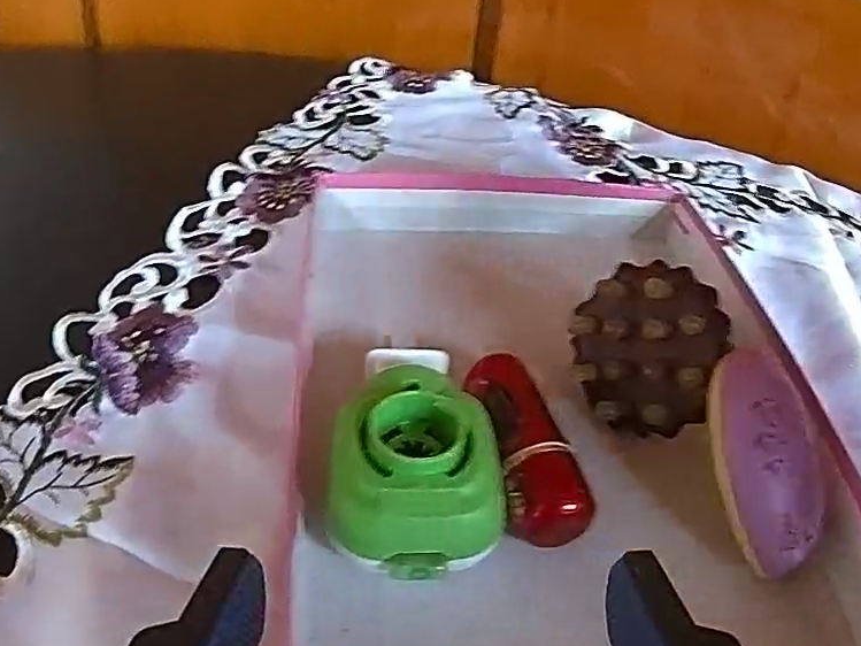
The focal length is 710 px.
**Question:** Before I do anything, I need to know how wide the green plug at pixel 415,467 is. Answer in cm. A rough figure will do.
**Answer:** 5cm.

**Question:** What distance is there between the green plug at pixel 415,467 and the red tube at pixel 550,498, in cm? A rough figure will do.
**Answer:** 4cm.

